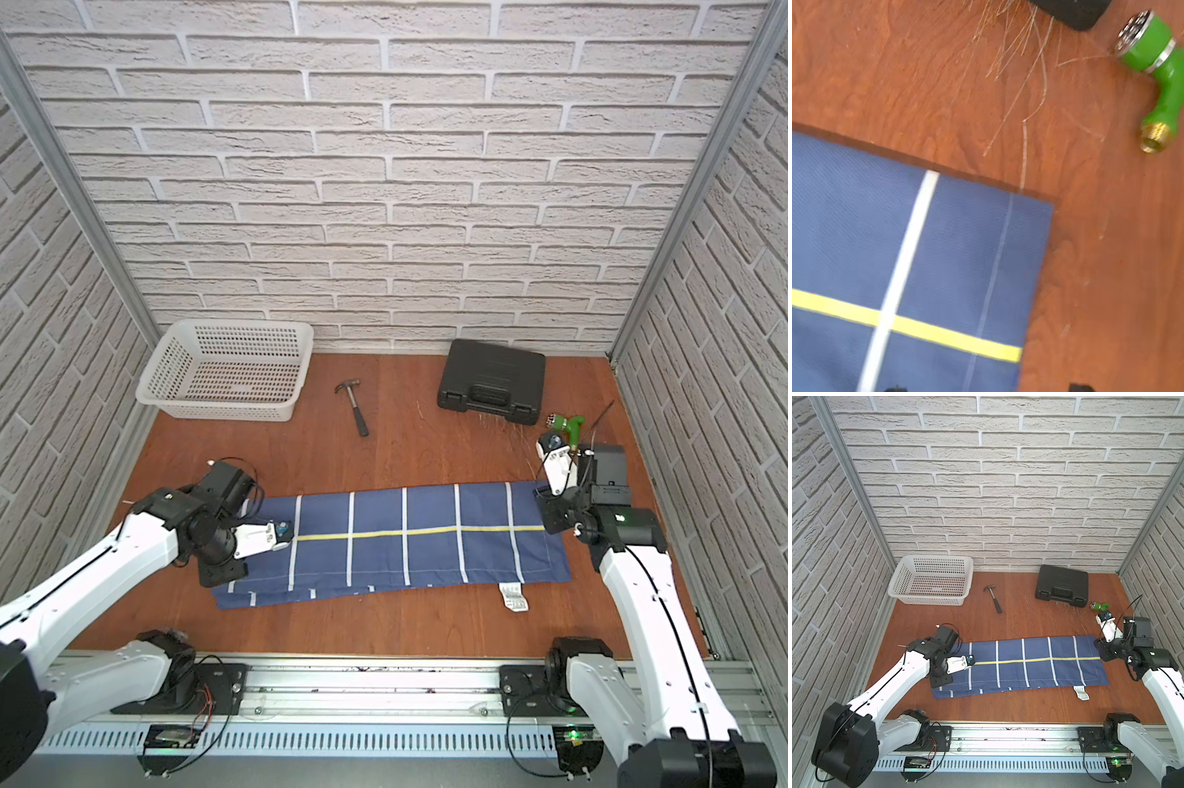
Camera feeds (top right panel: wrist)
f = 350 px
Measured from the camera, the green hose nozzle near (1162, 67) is 29.2 centimetres away.
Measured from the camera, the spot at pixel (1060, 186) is 27.1 centimetres away.
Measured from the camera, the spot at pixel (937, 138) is 26.2 centimetres away.
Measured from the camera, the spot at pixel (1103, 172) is 28.2 centimetres away.
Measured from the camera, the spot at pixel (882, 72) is 26.8 centimetres away.
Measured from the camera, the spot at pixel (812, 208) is 23.5 centimetres away.
